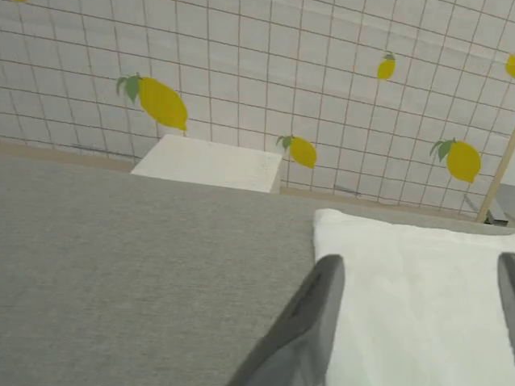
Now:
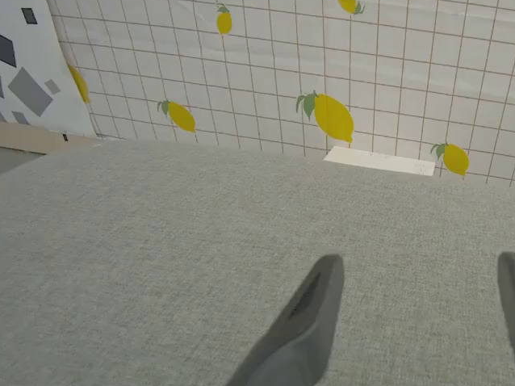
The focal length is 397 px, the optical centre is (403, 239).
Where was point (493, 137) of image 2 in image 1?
[339, 132]
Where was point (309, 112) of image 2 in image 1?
[133, 96]
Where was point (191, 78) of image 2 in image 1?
out of view
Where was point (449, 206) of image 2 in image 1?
[235, 228]
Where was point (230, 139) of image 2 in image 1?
[37, 123]
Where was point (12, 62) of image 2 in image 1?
out of view
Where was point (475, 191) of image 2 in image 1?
[270, 209]
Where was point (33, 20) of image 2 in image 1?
out of view
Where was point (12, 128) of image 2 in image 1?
out of view
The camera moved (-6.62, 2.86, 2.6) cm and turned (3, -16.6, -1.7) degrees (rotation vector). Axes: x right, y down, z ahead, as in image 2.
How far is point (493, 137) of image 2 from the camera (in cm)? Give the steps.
Same point in image 1: (339, 132)
Lens distortion: small
With the camera's turn undone = (339, 132) rotated by (-3, 16.6, 1.7) degrees = (458, 154)
Disparity in x = 458 - 493 = -35 px
Pixels from centre = 458 - 403 = 55 px
Depth = (focal length * move right - pixels from centre * move ahead) / disparity = (397 * (-6.62) - 55 * 2.6) / (-35) = (-2628.14 - 143) / (-35) = -2771.14 / (-35) = 79.2 cm
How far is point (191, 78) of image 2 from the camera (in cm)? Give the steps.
Same point in image 1: out of view, so can't triangulate
Estimated depth ≈ 81.1 cm
